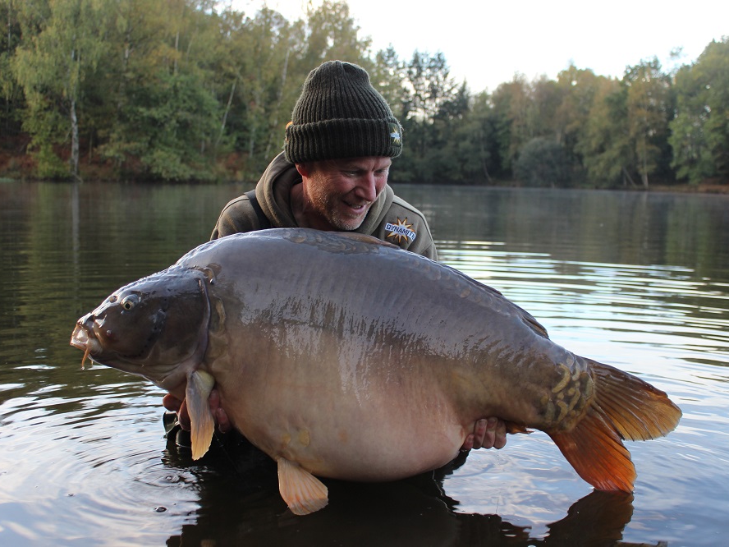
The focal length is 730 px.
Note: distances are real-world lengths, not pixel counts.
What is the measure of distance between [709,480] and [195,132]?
142 feet

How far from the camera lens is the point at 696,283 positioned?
9.73m

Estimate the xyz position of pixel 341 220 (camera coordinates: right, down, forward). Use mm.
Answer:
(-113, -266, 3673)

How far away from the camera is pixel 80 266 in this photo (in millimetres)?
9181

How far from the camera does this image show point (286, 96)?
50094 mm

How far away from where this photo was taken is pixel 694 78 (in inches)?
2437

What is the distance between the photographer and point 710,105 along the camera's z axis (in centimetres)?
5940

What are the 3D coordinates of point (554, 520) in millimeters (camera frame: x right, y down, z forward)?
(811, 1052, 3112)

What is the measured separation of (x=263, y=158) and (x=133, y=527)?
47.9 meters

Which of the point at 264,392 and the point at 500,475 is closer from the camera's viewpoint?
the point at 264,392

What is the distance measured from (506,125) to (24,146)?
50.3 metres

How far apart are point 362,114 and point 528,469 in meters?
1.91

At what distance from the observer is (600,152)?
236 feet

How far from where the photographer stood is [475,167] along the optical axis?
7519cm

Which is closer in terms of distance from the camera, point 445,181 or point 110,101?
point 110,101

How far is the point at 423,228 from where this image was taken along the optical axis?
419 cm

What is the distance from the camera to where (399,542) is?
2.90m

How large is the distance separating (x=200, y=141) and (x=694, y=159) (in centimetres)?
4218

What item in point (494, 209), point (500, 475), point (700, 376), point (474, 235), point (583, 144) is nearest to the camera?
point (500, 475)

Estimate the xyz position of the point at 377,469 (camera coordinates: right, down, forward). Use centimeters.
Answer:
(5, 74, 277)

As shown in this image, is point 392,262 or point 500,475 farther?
point 500,475

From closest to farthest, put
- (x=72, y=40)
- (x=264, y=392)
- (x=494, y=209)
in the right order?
(x=264, y=392), (x=494, y=209), (x=72, y=40)

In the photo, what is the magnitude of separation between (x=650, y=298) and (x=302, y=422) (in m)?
6.70
